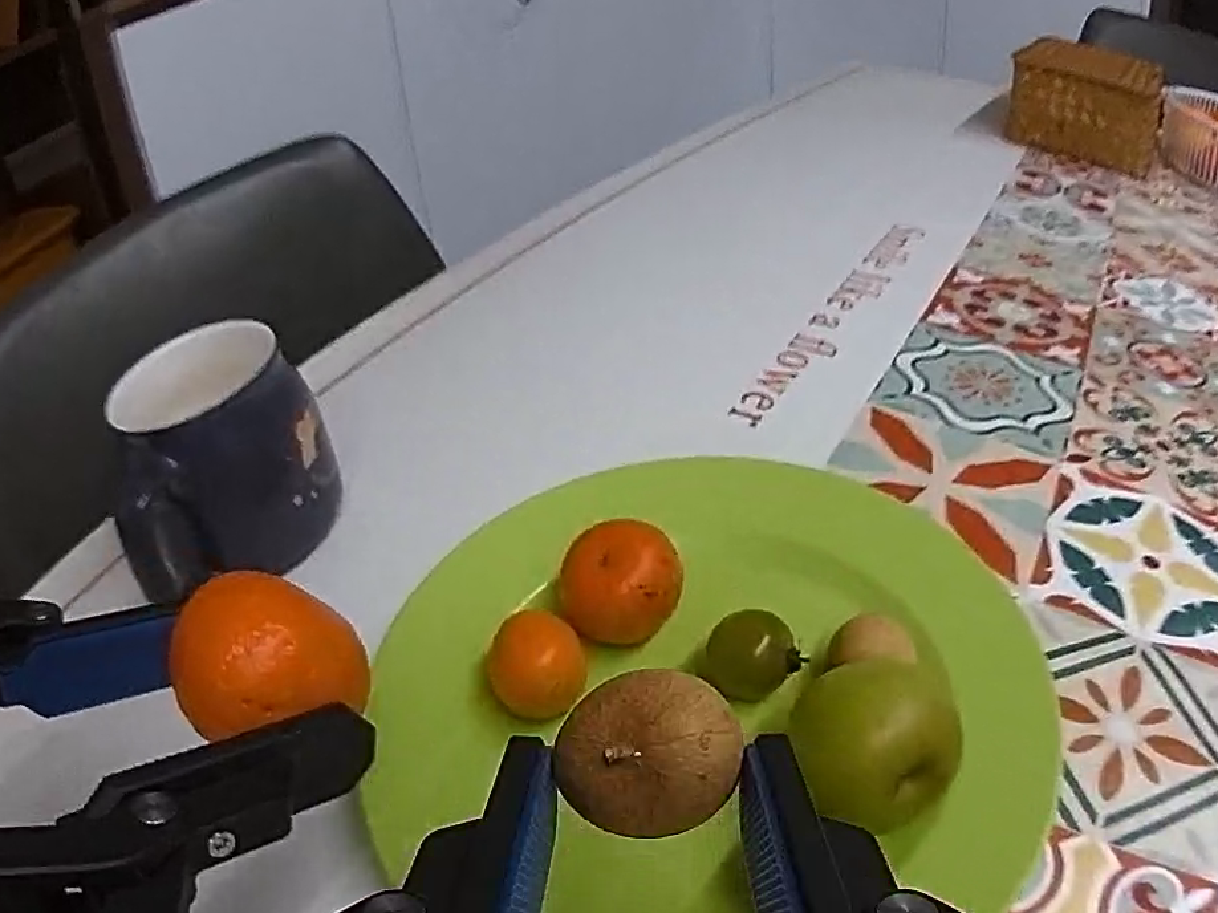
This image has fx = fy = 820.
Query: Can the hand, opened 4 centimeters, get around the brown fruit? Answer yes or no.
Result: Yes.
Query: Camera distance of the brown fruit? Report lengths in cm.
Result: 11.6 centimeters.
